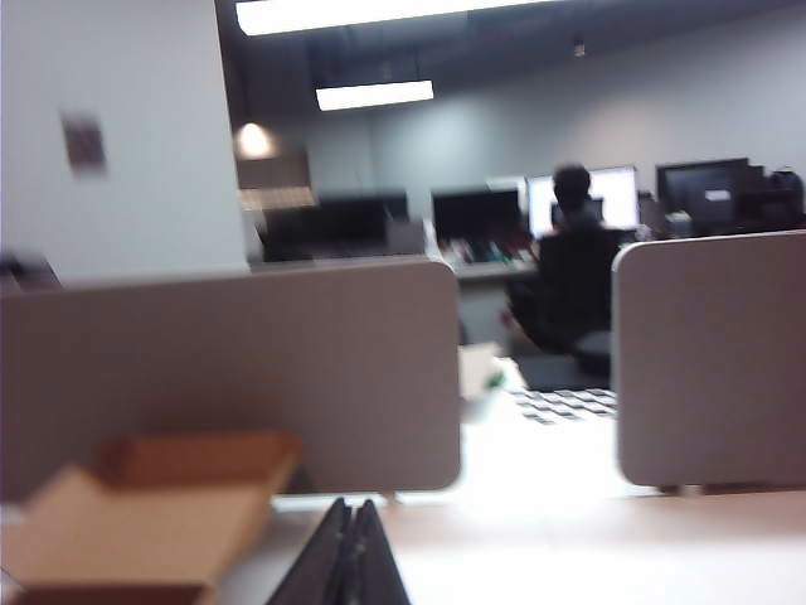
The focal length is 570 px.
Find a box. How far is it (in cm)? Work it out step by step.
Position in the image: (144, 528)
Edges: (24, 518), (265, 518)
Size in pixels = 265 - 24 = 241 px
Real size: about 27.0 cm
Distance from the camera = focal length * real size / size in pixels = 570 * 27.0 / 241 = 63.9 cm
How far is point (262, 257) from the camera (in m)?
3.343
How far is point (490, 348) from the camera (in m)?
1.311
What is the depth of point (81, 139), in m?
2.236
